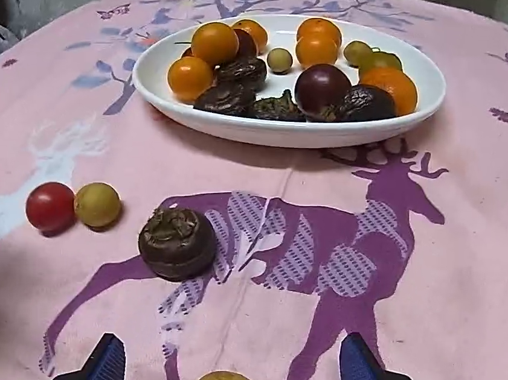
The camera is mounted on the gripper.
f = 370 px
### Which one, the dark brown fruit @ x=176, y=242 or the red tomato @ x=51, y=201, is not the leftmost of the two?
The dark brown fruit.

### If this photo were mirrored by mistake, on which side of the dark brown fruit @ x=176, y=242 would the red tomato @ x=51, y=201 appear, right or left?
Right.

